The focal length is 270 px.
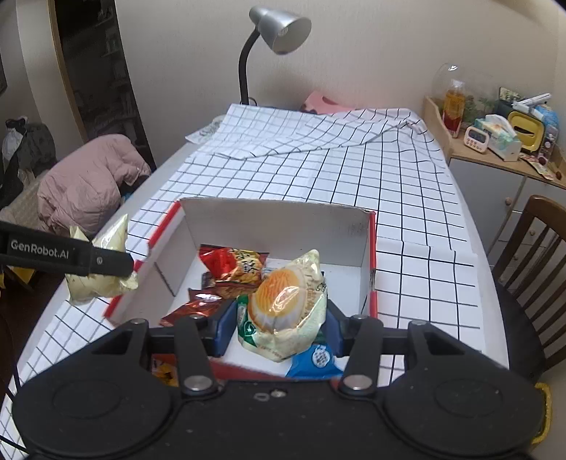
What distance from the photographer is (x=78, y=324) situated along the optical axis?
34.3cm

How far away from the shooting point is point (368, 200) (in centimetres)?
52.7

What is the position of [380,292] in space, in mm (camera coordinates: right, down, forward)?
(142, 89, 368)

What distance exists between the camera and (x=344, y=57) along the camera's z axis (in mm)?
811

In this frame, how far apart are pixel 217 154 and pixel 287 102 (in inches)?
18.11

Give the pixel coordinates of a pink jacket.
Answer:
(92, 187)

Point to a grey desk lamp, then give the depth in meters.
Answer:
(278,30), 0.561 meters

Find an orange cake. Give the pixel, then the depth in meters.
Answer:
(281, 303), 0.124 meters

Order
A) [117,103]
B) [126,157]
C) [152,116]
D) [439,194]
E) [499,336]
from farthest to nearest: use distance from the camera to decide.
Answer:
[117,103] > [152,116] > [126,157] > [439,194] > [499,336]

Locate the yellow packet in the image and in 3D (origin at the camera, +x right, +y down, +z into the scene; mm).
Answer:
[97, 286], at (-138, 40, 164)

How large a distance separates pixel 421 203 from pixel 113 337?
56.5 cm

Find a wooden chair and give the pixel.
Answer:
(540, 267)

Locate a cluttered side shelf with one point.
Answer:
(503,132)

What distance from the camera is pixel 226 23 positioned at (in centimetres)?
78.9

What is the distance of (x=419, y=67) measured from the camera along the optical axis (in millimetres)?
750

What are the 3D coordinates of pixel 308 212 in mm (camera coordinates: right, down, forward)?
(33, -23, 360)

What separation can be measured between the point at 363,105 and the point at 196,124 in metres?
0.723

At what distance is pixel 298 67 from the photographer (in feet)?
2.879

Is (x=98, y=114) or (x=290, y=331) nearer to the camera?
(x=290, y=331)

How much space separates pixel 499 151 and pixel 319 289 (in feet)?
2.757

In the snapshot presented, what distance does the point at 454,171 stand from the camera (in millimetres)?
645

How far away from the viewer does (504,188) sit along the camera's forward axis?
623 millimetres

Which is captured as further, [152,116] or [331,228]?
[152,116]
